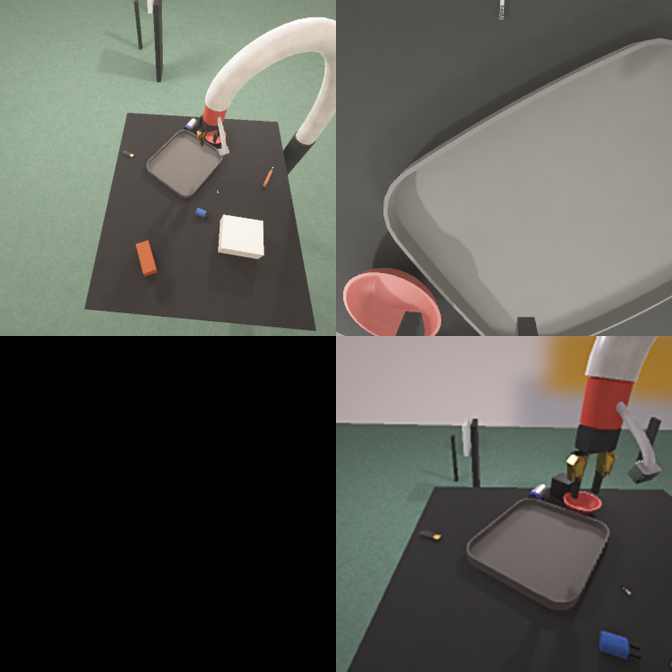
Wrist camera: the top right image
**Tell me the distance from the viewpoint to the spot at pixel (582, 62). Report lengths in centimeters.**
Its depth is about 18.7 centimeters.

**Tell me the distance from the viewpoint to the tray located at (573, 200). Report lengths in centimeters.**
Its depth is about 21.6 centimeters.

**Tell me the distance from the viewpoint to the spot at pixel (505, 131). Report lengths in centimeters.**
Its depth is about 19.8 centimeters.

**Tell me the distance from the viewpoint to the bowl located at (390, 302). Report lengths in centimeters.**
Its depth is about 24.5 centimeters.

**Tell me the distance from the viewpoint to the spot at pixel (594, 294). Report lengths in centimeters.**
Its depth is about 24.8 centimeters.

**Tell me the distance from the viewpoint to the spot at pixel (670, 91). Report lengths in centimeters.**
Its depth is about 18.9 centimeters.

